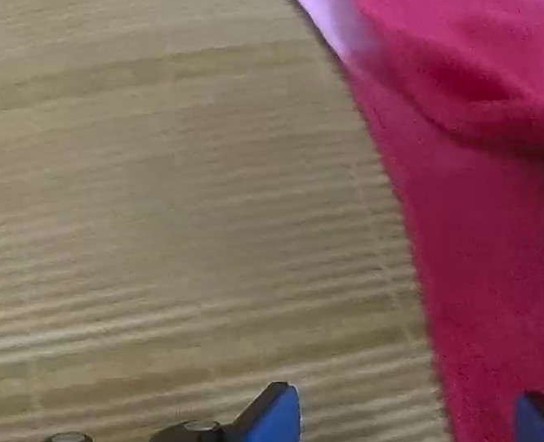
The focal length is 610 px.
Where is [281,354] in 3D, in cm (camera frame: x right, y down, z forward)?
(0.2, 4.6, 20.6)

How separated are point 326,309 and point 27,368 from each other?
111mm

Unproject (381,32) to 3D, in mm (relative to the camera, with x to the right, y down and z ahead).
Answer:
(49, -90, 277)

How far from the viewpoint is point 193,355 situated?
8.12 inches

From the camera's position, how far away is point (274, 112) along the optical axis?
0.848ft

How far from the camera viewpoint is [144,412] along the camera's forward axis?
196mm

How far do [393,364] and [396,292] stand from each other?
28 millimetres

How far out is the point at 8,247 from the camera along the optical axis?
226 mm

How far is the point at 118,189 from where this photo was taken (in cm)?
23.9

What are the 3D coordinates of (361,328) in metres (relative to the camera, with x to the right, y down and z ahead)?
(0.031, 0.038, 0.211)

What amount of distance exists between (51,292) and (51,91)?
9.8cm

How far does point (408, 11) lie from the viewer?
0.29 m

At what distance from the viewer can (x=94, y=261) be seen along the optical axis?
0.734 ft

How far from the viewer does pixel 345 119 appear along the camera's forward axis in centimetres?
25.7

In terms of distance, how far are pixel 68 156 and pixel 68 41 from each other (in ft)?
0.23

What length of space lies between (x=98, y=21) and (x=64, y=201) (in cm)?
10.4

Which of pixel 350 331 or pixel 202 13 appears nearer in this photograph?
pixel 350 331

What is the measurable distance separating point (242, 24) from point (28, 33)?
111 mm

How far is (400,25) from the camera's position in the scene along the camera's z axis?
10.97 inches
